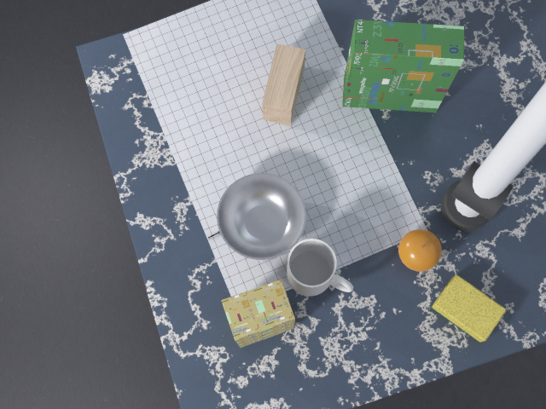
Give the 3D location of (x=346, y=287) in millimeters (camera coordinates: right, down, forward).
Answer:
(114, 128, 1233)

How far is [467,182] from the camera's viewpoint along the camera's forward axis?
3.954 feet

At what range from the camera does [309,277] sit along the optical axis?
1311mm

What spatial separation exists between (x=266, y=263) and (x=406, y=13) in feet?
1.698

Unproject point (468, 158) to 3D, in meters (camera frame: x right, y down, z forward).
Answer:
(0.334, -0.078, 1.363)

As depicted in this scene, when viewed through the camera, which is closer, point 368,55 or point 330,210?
point 368,55

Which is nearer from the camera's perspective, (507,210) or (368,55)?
(368,55)

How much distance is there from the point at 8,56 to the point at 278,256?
120.4 cm

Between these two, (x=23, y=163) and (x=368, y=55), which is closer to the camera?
(x=368, y=55)

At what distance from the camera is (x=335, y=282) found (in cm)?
128.5

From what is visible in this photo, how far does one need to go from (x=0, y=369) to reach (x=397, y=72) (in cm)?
125.2

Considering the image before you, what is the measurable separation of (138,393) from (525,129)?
1.224 m

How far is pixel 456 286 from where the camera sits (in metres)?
1.273

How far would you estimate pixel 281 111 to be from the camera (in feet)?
4.331

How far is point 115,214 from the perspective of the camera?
6.613ft

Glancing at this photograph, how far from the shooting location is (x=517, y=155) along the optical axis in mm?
1075

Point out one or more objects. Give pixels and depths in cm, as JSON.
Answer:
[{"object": "block", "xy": [283, 84], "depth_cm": 131.4}, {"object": "sponge", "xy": [468, 308], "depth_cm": 126.5}]

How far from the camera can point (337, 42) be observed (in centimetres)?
141.7
